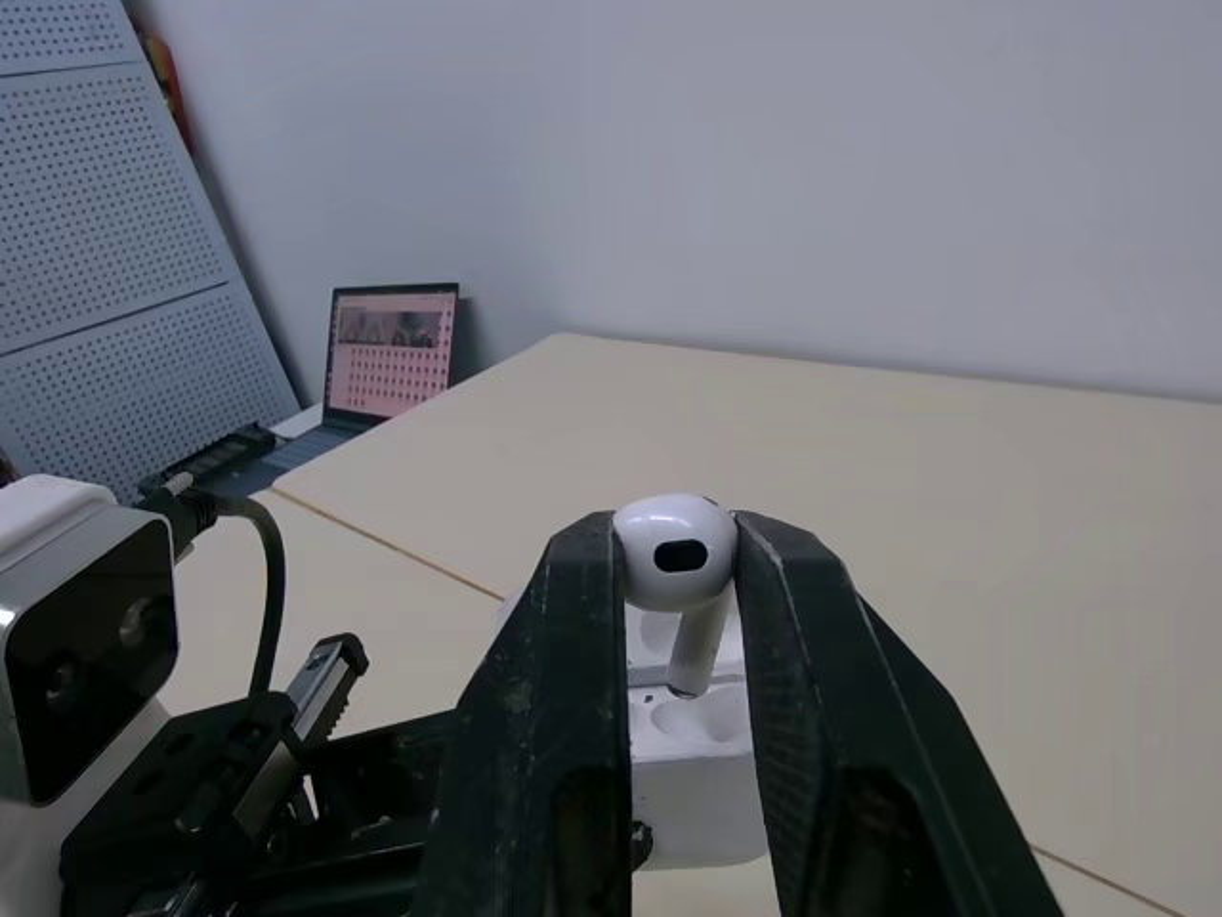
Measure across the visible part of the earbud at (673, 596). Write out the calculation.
Actual size ≈ 1.2 cm
Edges: (635, 603), (729, 587)
Size in the image = √((729 - 635)² + (603 - 587)²) = 95 px
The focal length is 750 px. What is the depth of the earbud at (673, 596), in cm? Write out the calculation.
Depth = focal length · actual size / size in the image = 750 · 1.2 / 95 = 9.5 cm
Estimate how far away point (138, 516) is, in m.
0.136
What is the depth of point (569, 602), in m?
0.074
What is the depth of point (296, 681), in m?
0.176
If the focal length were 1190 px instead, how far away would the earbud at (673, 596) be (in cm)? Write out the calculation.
Depth = focal length · actual size / size in the image = 1190 · 1.2 / 95 = 15.0 cm
